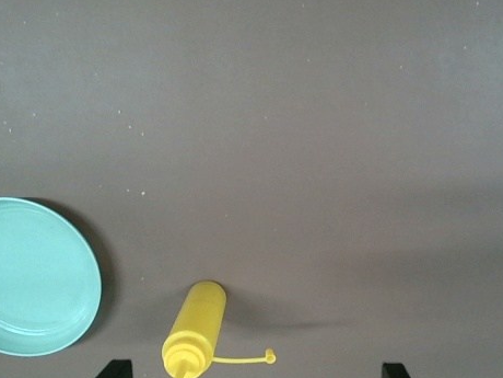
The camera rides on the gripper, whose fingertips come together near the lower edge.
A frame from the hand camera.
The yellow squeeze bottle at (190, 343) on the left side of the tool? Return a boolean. true
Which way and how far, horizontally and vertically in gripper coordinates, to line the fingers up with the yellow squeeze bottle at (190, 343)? left by 7.8 cm and down by 8.2 cm
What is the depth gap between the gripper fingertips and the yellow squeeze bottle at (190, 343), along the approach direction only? ~21.7 cm
